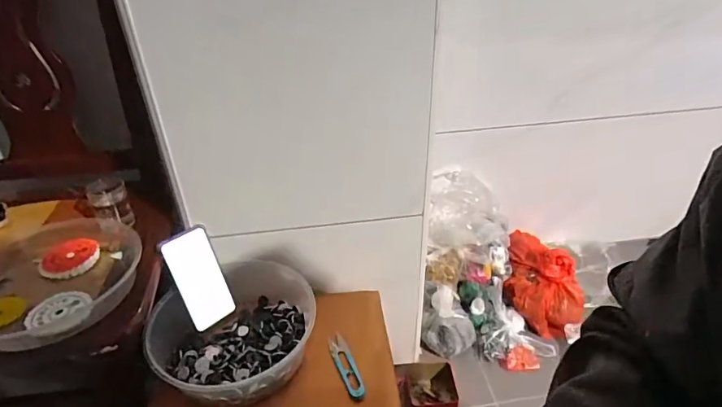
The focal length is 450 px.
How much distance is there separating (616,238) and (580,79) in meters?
0.532

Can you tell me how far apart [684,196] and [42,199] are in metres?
1.525

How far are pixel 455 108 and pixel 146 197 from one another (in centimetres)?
66.5

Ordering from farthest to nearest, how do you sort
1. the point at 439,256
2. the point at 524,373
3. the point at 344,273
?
the point at 439,256
the point at 524,373
the point at 344,273

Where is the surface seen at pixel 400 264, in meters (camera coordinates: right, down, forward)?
(0.071, 0.109, 0.818)

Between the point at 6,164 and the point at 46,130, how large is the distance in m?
0.093

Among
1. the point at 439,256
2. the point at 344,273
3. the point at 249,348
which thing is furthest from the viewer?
the point at 439,256

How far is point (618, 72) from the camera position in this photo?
1079 mm

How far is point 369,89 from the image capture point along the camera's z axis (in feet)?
2.876

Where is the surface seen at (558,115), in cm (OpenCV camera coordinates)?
(50.7, -22.7, 116.5)

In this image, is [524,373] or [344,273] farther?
[524,373]

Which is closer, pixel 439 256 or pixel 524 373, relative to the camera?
pixel 524 373

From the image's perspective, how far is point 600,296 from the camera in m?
1.098

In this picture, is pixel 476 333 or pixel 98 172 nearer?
pixel 98 172

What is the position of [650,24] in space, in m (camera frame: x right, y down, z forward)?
(0.642, -0.397, 1.007)

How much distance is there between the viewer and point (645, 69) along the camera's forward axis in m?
1.067

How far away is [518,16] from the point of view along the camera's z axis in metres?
0.963

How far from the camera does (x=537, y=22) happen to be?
37.99 inches

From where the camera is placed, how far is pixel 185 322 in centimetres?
69.5

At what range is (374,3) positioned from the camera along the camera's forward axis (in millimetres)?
644

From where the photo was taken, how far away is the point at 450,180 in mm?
1060

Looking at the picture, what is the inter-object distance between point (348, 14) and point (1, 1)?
1.707ft

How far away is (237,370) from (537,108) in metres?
0.940
